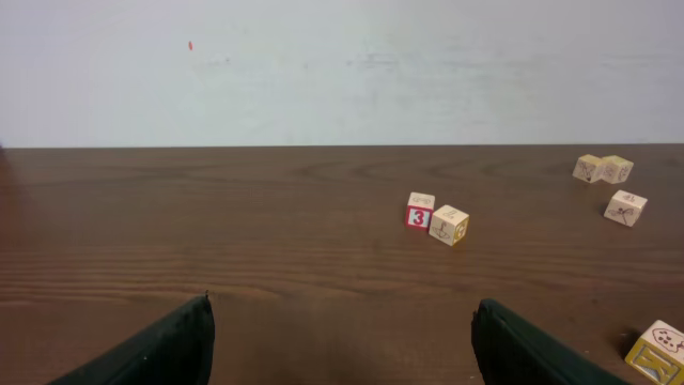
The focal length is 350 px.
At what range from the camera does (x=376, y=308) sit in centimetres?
30.9

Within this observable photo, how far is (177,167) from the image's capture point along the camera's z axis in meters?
0.55

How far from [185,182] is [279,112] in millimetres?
191

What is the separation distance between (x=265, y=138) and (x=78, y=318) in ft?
1.27

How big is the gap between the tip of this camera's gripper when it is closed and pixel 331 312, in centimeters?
22.2

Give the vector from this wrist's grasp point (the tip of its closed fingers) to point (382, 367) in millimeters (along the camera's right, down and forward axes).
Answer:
(29, 98, 165)

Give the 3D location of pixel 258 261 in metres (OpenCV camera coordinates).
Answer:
(-0.090, 0.071, 0.362)

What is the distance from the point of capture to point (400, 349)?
274mm

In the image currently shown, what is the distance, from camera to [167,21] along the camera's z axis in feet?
1.69

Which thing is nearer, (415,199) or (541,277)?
(541,277)

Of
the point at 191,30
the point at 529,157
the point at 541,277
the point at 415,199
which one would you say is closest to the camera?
the point at 541,277

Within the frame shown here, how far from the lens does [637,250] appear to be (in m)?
0.38

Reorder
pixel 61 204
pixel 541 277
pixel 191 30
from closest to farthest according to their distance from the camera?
1. pixel 541 277
2. pixel 61 204
3. pixel 191 30

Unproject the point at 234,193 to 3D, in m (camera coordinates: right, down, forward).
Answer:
(-0.153, 0.000, 0.484)

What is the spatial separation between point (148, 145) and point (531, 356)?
683 millimetres

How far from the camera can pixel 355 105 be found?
0.59 m

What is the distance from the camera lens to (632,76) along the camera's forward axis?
22.63 inches

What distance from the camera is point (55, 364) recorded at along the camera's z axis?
0.26 m

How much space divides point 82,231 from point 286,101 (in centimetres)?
34.0

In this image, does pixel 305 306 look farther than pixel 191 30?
No

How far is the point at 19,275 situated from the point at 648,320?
1.940 ft

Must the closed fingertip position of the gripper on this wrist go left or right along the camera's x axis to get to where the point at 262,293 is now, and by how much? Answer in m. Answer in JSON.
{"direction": "left", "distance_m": 0.076}

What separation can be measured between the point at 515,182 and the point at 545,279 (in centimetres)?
20.7

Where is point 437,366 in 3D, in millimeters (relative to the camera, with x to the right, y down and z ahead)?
(71, 131, 262)

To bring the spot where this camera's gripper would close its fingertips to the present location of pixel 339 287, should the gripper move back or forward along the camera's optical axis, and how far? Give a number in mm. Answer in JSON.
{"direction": "forward", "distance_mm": 237}

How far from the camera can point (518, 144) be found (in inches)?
24.99

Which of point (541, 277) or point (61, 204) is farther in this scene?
point (61, 204)
